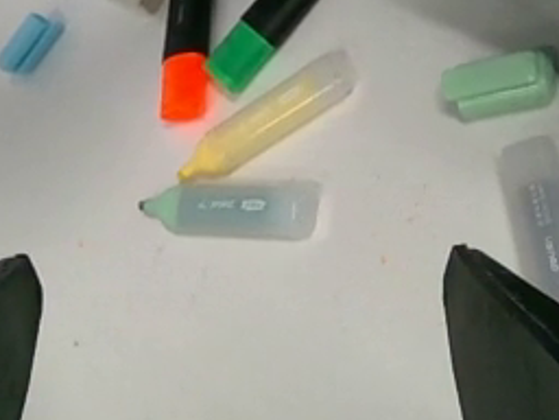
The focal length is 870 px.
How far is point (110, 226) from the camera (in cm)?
46.7
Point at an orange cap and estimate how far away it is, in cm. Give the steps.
Pixel: (186, 77)
Edges: (184, 53), (184, 121)
Span in the image = 121 - 53 = 68 px
Actual span ≈ 3.6 cm
Depth = focal length × actual span / span in the image = 870 × 3.6 / 68 = 46.1 cm
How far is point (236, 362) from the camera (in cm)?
40.0
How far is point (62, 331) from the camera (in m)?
0.463
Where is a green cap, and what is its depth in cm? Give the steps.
Pixel: (245, 53)
Edges: (217, 84), (259, 34)
Span in the image = √((259 - 217)² + (84 - 34)²) = 65 px
Actual span ≈ 3.3 cm
Depth = focal length × actual span / span in the image = 870 × 3.3 / 65 = 44.2 cm
